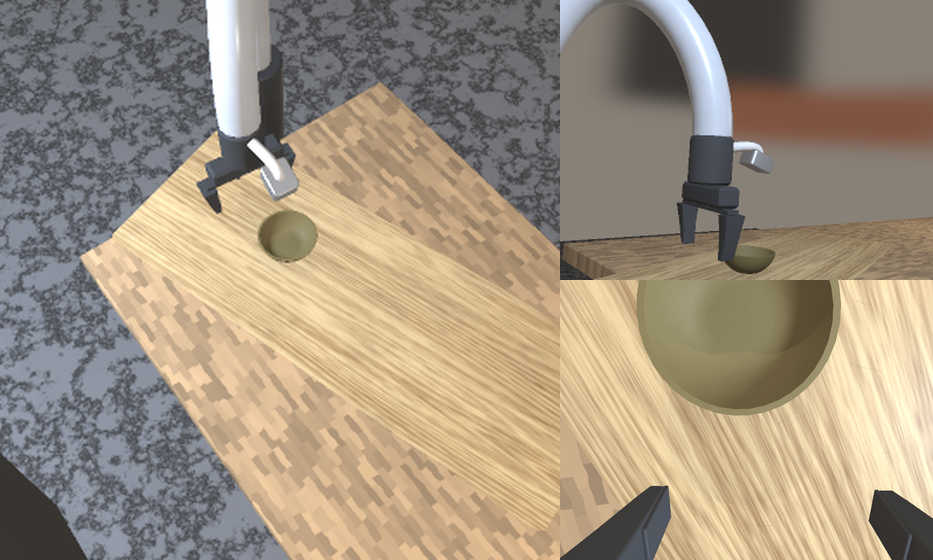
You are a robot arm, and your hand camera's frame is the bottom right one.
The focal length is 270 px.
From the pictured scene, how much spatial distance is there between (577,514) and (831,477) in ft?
0.54

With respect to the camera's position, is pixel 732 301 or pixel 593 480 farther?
pixel 593 480

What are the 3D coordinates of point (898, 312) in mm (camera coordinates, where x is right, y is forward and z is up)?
(74, 133, 52)

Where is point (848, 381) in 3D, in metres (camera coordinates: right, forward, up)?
(0.054, 0.144, 0.020)

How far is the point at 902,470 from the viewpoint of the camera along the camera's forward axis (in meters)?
0.16

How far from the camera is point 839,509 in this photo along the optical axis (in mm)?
168

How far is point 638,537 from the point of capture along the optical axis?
3.78 inches

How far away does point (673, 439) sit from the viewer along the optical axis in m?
0.16

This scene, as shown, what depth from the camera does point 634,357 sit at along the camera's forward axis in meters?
0.14

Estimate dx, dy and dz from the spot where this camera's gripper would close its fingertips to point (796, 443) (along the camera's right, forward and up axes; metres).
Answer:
(0.018, 0.029, 0.025)

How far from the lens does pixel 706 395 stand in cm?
12.7

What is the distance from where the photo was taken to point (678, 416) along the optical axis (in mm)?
154

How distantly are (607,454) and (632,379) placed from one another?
4.9cm

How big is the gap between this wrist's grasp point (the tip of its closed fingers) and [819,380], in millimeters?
68

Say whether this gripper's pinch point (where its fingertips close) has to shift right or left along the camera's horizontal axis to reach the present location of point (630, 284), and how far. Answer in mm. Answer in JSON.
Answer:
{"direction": "left", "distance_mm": 67}

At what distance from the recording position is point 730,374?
13.8cm

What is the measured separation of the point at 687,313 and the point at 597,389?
0.220 ft

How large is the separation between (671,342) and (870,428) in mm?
114

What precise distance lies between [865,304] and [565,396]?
6.50 inches

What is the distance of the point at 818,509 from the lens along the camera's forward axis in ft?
0.55

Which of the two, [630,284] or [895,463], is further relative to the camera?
[895,463]

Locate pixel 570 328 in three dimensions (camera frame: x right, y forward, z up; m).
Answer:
(-0.091, 0.142, 0.047)

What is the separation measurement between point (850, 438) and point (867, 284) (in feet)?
0.26
